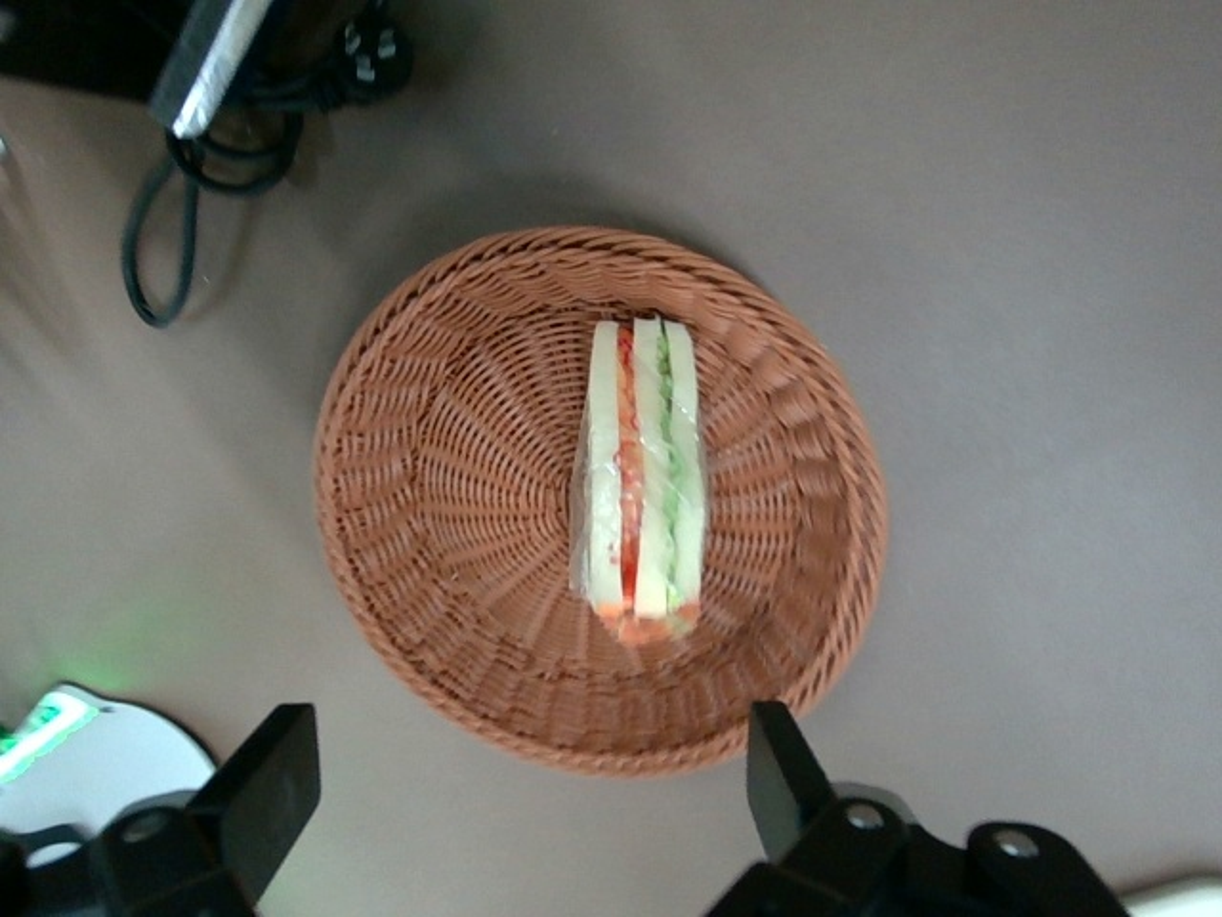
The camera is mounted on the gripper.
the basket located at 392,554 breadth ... 0.286 m
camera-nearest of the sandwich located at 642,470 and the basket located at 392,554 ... the sandwich
